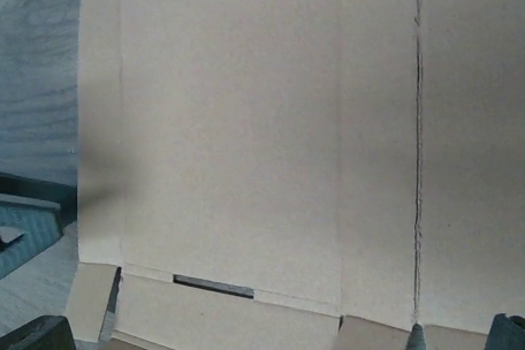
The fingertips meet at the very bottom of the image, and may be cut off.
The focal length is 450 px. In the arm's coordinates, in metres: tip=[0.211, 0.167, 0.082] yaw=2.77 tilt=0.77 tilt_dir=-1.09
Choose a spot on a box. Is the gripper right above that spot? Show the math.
Box: pixel (363, 126)
Where the gripper would land: (402, 289)
Error right in the picture ≈ -0.014 m
Error up in the picture ≈ 0.057 m
Picture right, in the arm's axes = (cos(yaw), sin(yaw)) = (cos(2.77), sin(2.77)) = (-0.932, 0.363)
Picture up, in the arm's axes = (-sin(yaw), cos(yaw)) = (-0.363, -0.932)
Move = error right × picture right + error up × picture up = -0.014 × (-0.932, 0.363) + 0.057 × (-0.363, -0.932) = (-0.008, -0.058) m
New position = tip + move = (0.211, 0.167) + (-0.008, -0.058) = (0.203, 0.109) m
Distance to move = √((-0.008)² + (-0.058)²) = 0.059 m
Lined up (within 0.02 m)? 0.059 ≥ 0.02, so no
